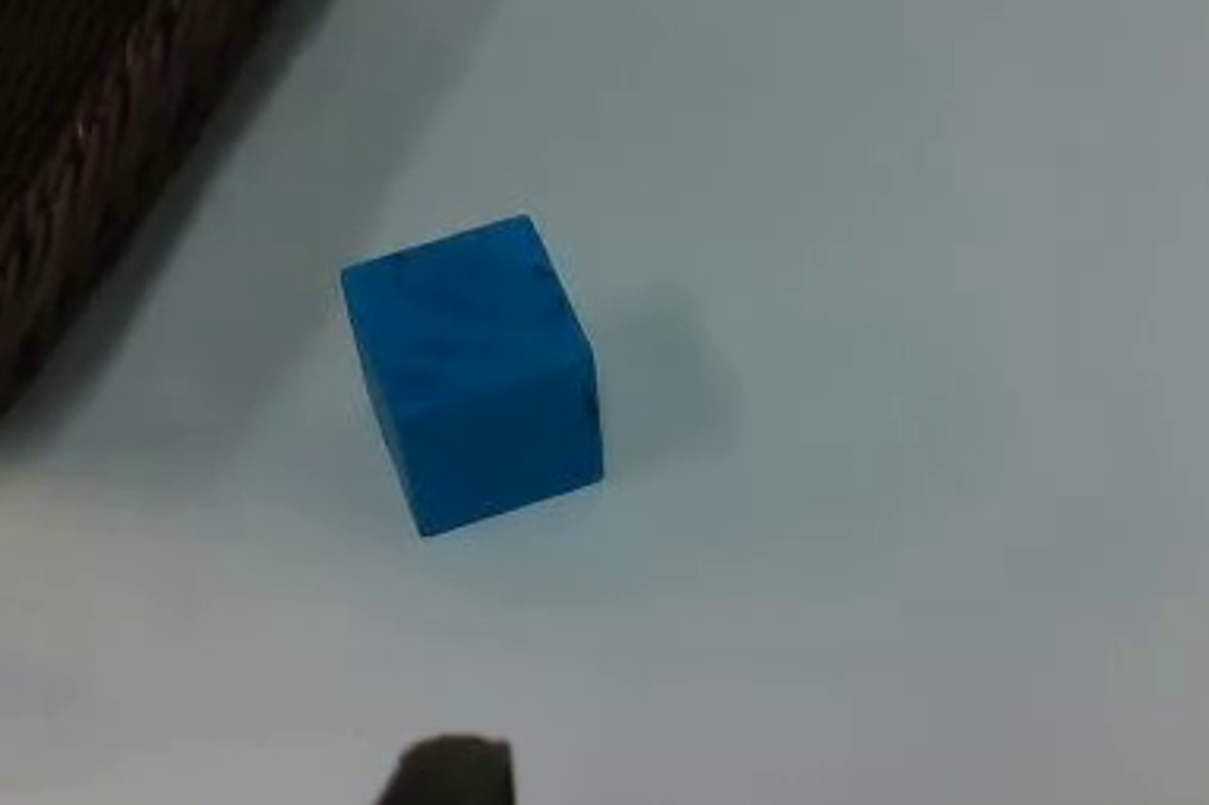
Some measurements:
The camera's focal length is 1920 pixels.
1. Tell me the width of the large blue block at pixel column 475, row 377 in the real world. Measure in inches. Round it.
2
